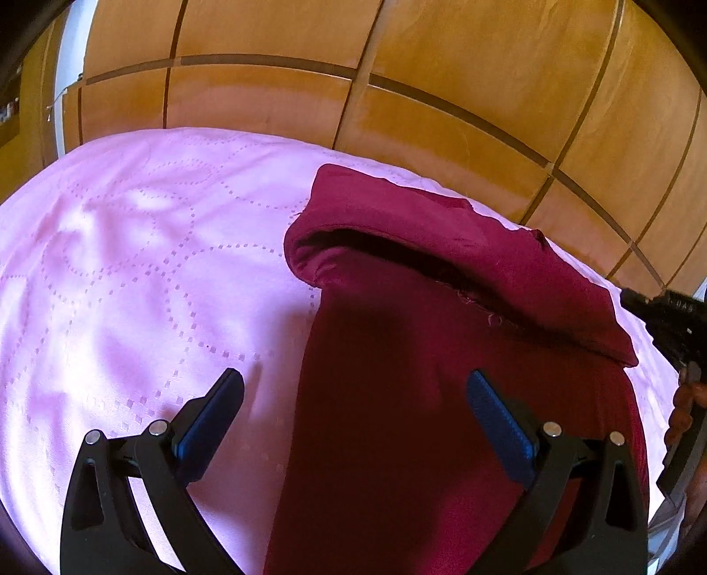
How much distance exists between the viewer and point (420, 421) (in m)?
0.131

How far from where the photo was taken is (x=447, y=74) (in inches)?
11.64

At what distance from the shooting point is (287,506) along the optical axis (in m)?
0.089

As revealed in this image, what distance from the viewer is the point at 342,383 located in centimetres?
13.7

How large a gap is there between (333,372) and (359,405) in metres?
0.022

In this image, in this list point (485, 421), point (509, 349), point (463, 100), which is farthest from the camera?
point (463, 100)

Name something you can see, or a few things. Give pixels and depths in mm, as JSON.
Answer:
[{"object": "dark red garment", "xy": [442, 380], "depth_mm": 153}, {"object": "pink quilted cover", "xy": [132, 265], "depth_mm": 144}, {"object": "wooden panelled wall", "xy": [397, 89], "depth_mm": 332}]

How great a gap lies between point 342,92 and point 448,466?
476 millimetres

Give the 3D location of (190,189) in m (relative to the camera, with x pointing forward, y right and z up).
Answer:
(0.223, -0.161, 0.107)

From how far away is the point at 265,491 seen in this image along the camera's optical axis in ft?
0.305

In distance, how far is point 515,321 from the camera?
20.4 cm

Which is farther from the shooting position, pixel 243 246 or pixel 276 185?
pixel 276 185

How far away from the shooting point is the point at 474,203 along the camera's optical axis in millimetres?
377

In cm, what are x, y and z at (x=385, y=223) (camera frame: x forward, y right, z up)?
(15.3, 2.0, 4.2)

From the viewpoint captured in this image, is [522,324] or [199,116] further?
[199,116]

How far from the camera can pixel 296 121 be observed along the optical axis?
388mm

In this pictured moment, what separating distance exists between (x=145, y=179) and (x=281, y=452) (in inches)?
11.84

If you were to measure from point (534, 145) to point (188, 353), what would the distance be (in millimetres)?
551
